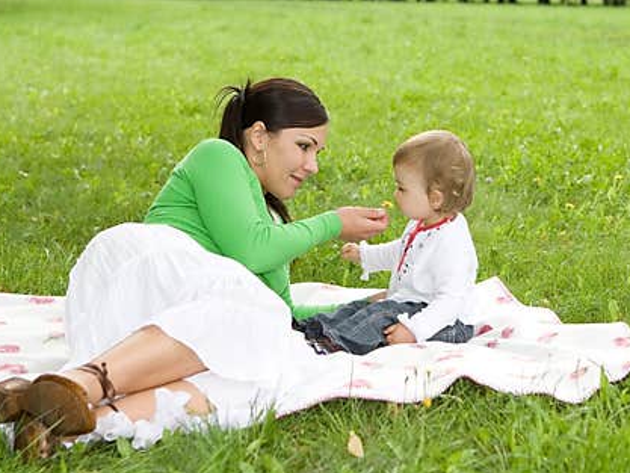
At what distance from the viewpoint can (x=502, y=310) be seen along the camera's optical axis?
4.85m

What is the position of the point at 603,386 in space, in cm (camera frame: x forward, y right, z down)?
(372, 95, 49)

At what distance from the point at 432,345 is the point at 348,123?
5.78 m

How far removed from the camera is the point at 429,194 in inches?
172

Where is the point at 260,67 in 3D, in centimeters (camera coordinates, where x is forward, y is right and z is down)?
(1458, -68, -213)

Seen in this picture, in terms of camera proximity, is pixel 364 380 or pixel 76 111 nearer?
pixel 364 380

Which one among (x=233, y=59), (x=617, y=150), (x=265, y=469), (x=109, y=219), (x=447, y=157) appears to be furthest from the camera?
(x=233, y=59)

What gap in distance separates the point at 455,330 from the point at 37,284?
230cm

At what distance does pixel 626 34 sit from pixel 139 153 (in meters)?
14.8

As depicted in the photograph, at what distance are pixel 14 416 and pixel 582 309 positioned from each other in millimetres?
2643

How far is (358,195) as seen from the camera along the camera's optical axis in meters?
7.38

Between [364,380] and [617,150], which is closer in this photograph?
[364,380]

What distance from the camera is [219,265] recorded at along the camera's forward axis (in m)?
3.90

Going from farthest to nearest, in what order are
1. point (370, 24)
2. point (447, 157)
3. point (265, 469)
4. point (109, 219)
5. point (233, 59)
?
point (370, 24) → point (233, 59) → point (109, 219) → point (447, 157) → point (265, 469)

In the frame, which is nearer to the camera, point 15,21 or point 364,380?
point 364,380

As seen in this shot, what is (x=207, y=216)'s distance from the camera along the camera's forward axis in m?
4.13

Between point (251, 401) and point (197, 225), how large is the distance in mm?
824

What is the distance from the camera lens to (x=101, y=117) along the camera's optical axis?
10.3m

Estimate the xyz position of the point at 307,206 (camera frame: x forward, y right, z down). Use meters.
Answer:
(7.12, -0.04, -0.19)

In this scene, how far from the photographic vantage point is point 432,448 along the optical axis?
3415 mm

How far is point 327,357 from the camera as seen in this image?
407cm

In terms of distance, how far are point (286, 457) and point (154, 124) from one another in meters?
6.60

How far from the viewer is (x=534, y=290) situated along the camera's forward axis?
17.6 ft
